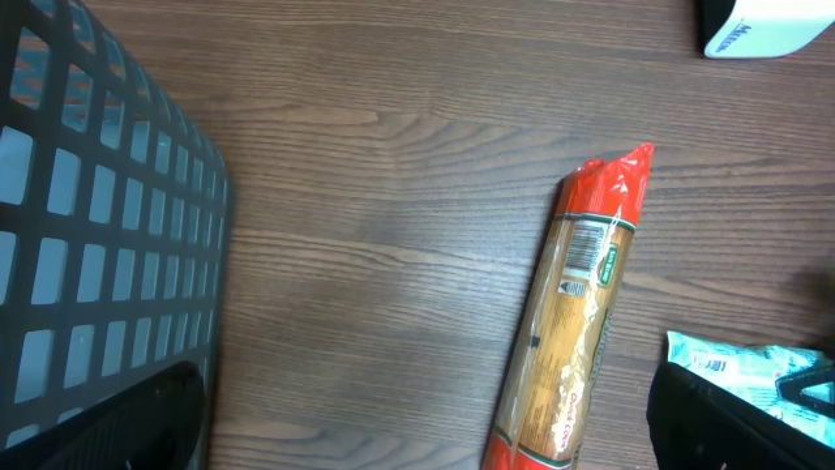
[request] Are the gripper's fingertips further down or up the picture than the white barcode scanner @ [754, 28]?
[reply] The gripper's fingertips are further down in the picture.
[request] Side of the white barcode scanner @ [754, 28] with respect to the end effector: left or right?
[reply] It's right for the white barcode scanner @ [754, 28].
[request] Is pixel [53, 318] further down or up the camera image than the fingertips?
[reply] In the camera image, pixel [53, 318] appears further up.
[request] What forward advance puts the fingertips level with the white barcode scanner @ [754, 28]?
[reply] Around 324 mm to go.
